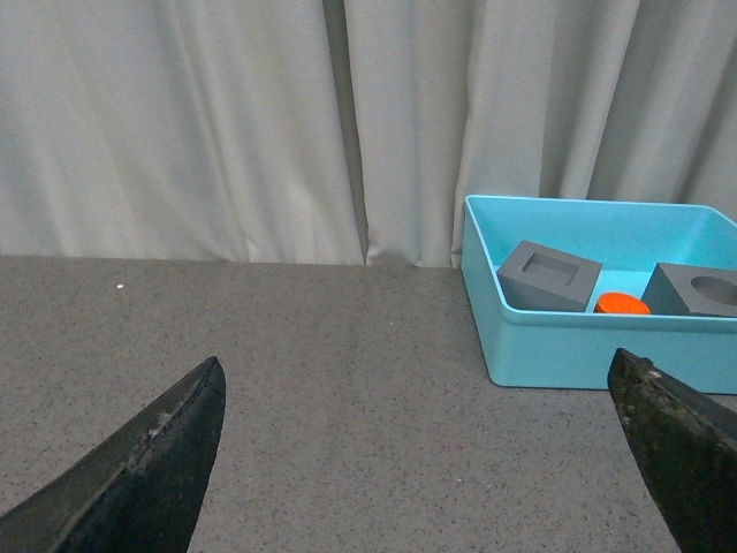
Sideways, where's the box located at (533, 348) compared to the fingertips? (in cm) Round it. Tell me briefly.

Just about 14 centimetres to the right.

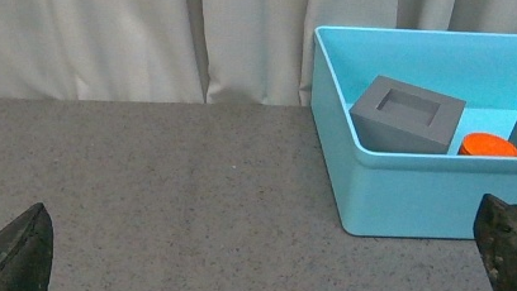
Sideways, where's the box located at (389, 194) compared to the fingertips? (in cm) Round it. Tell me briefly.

Just about 14 centimetres to the right.

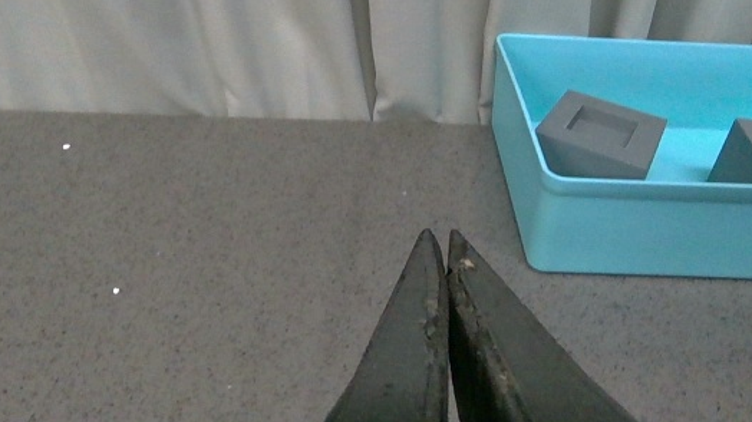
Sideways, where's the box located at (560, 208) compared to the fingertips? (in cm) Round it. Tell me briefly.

Just about 12 centimetres to the right.

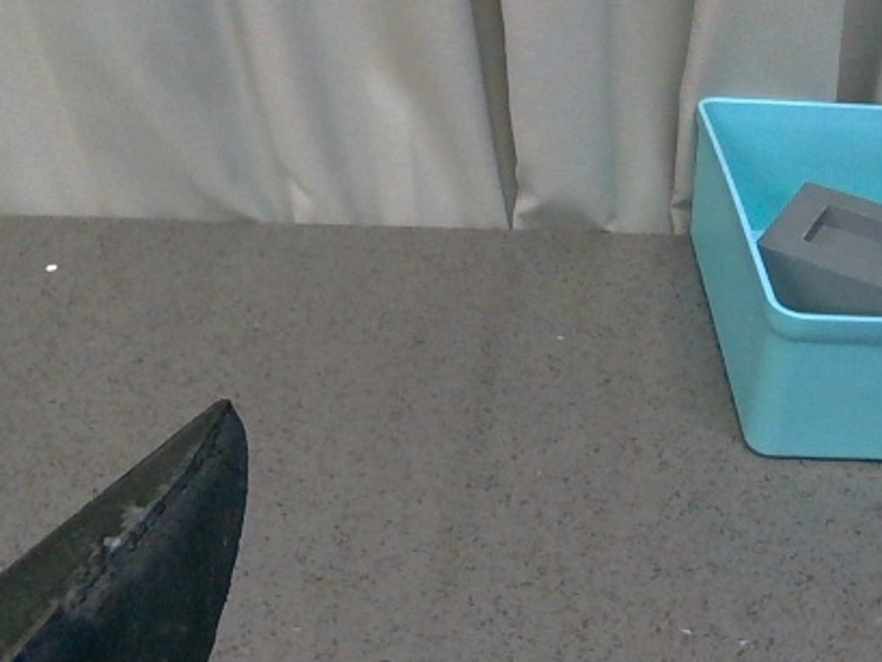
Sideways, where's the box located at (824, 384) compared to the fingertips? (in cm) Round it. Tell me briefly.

Just about 14 centimetres to the right.

